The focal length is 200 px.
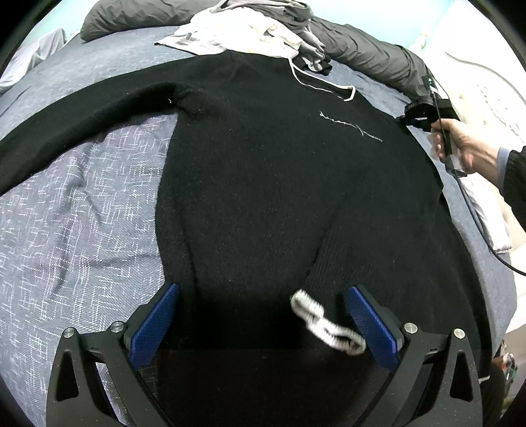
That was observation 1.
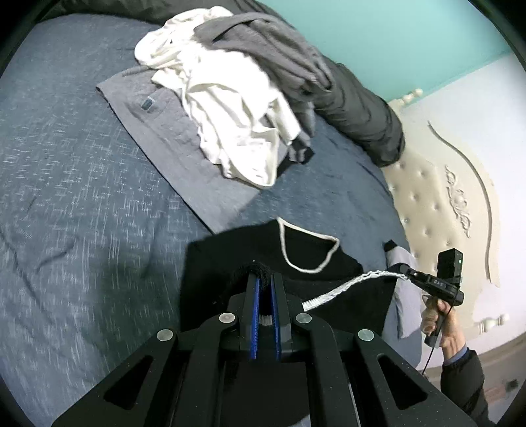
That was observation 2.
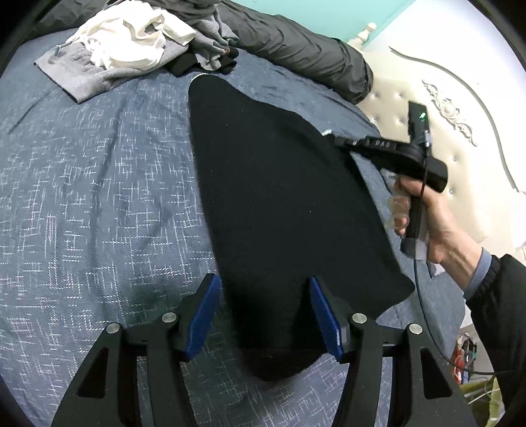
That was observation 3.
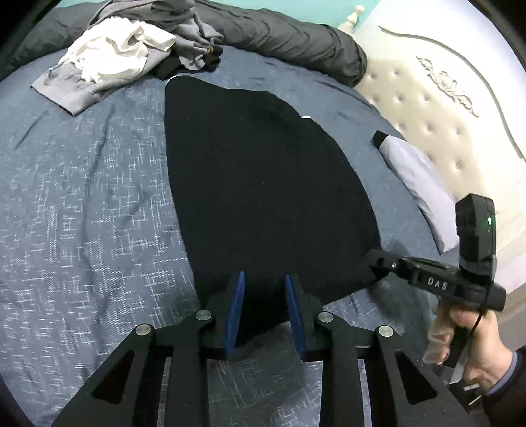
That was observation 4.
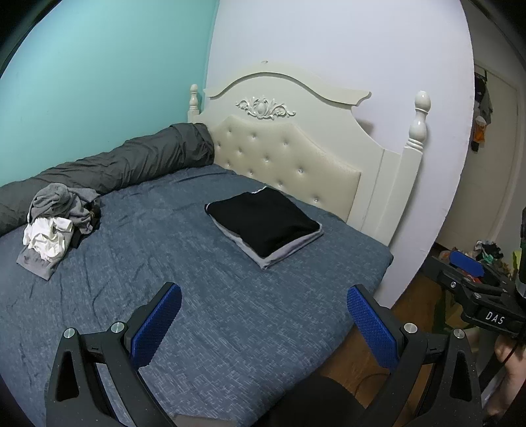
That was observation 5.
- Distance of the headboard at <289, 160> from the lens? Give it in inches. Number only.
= 34.1
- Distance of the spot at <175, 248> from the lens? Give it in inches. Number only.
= 23.9
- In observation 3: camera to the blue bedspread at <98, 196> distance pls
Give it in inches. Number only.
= 4.5
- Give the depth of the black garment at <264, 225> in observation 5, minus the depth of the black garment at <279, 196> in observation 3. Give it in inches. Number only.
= 16.6
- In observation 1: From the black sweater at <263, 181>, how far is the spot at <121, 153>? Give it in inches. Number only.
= 5.1
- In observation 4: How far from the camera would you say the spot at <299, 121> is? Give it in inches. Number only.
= 9.8
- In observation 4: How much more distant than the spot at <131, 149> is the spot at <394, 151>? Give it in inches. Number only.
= 10.7
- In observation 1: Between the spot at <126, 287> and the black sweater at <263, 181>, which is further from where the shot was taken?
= black sweater at <263, 181>
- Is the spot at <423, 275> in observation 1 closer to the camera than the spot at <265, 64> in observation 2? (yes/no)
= yes
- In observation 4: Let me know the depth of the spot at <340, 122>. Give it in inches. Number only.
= 18.6
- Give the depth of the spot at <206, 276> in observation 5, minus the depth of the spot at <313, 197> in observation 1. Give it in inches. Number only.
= 14.1
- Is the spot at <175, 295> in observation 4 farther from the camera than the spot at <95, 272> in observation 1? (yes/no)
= yes
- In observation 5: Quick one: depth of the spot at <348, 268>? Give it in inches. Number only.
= 21.5
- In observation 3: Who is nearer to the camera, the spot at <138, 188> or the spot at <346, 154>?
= spot at <138, 188>
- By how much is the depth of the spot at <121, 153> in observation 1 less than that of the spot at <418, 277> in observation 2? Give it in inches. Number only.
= 7.0
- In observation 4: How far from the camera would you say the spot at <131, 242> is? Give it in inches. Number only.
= 5.4
